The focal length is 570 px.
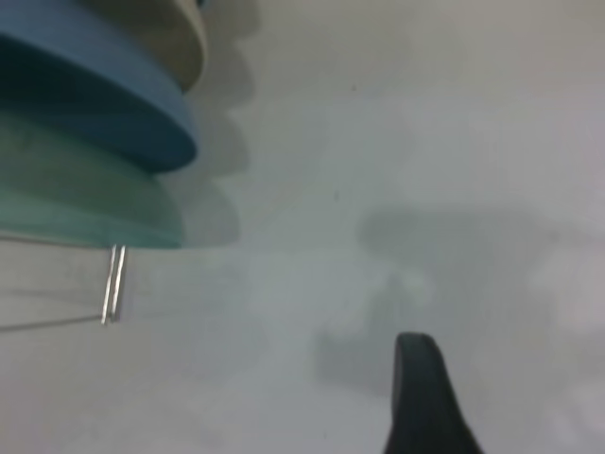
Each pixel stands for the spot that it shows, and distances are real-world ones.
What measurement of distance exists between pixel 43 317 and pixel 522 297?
26.3 cm

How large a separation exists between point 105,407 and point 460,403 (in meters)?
0.193

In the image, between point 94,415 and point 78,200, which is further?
point 94,415

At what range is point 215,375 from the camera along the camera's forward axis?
1.041ft

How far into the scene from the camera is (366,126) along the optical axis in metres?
0.324

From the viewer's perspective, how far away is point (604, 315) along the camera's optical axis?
12.24 inches

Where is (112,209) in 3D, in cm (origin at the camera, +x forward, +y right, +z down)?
(18.4, -5.9, -0.7)

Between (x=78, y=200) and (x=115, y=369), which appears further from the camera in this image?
(x=115, y=369)

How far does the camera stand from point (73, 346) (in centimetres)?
32.2

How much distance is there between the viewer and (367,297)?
317 millimetres

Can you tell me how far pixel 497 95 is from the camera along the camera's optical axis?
0.322m

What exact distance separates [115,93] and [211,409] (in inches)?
7.64

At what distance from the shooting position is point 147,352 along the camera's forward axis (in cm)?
32.0

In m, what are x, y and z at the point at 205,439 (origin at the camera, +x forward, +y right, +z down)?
(0.315, -0.050, 0.113)

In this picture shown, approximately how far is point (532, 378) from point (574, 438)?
3.7 cm

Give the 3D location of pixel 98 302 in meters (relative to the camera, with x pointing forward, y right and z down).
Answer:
(0.323, -0.111, 0.039)

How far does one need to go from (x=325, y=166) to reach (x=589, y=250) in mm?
150

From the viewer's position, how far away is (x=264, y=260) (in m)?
0.321

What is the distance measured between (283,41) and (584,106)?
171 mm

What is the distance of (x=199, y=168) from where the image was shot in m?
0.326

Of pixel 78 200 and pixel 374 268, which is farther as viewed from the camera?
pixel 374 268
